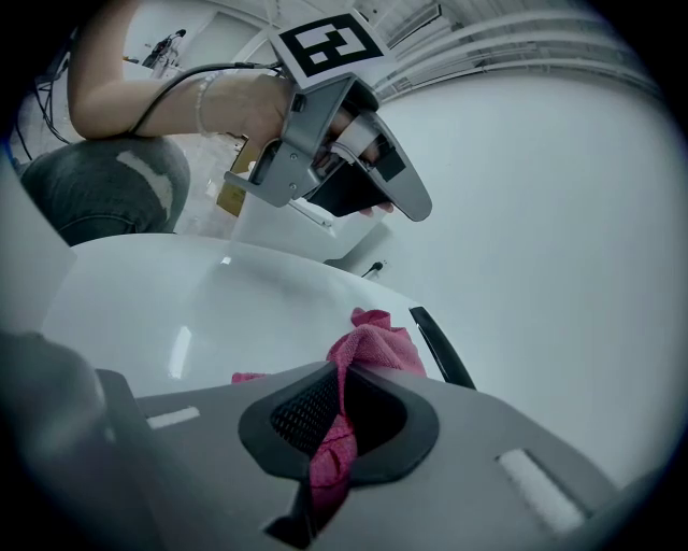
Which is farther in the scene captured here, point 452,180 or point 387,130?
point 452,180

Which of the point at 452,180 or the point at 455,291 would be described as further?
the point at 452,180

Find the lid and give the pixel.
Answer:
[161,302]

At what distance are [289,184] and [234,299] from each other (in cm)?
10.0

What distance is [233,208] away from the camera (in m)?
0.85

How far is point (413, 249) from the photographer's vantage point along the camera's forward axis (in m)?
0.63

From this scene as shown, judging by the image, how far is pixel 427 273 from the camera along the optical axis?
545mm

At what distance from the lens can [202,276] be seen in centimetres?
10.8

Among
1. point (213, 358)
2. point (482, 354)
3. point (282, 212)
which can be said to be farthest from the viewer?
point (282, 212)

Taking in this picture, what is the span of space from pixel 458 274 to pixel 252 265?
554 mm

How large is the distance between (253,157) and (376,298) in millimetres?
1016

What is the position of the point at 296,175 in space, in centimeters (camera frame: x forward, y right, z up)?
(10.6, -3.6, 7.5)

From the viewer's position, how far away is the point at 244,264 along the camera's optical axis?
144 mm

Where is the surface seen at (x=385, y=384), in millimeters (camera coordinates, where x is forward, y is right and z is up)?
(71, 21, -54)

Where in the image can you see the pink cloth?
(371, 351)

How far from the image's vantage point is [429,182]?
2.293 ft

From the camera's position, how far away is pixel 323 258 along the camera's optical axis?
0.79m

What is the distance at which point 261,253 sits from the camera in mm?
168

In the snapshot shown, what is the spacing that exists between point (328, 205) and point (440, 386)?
176 mm
